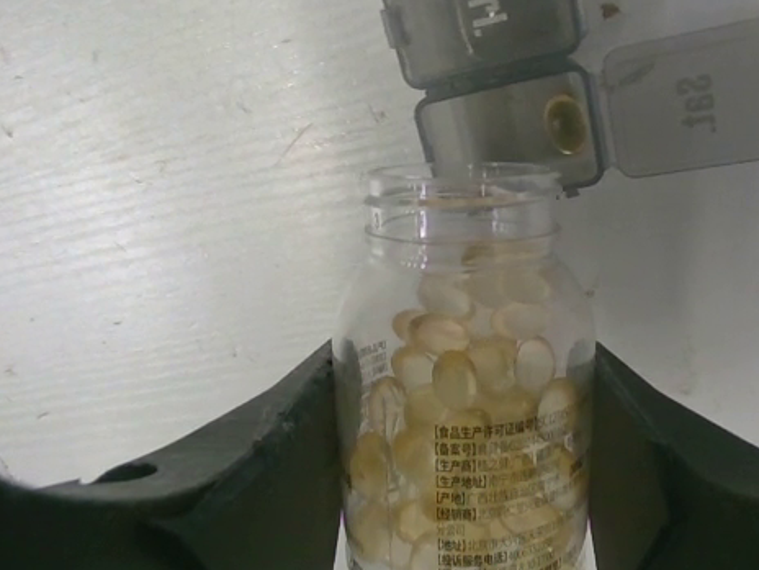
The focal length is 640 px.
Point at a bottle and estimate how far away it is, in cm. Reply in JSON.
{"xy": [465, 336], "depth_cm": 10.6}
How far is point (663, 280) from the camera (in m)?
0.172
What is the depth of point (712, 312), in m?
0.174
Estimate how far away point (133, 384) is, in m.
0.204
